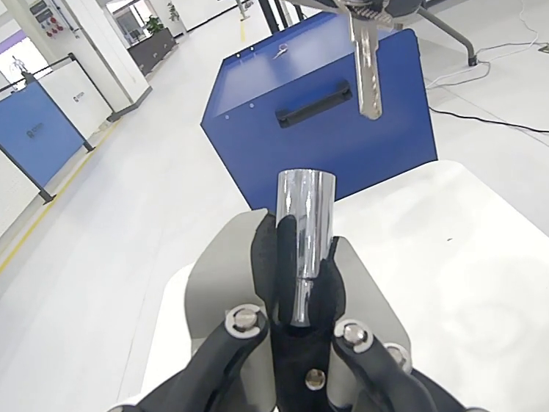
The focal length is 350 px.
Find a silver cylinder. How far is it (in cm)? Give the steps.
Location: (304, 192)
Edge pixels: (297, 325), (307, 169)
Size in the image = √((307 - 297)² + (325 - 169)²) = 156 px
Physical size ≈ 5.0 cm
Distance = focal length · physical size / size in the image = 350 · 5.0 / 156 = 11.2 cm
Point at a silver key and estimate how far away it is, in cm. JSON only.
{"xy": [363, 31], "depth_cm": 11.7}
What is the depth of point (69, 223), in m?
3.04
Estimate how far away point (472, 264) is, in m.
0.45
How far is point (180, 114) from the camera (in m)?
4.29
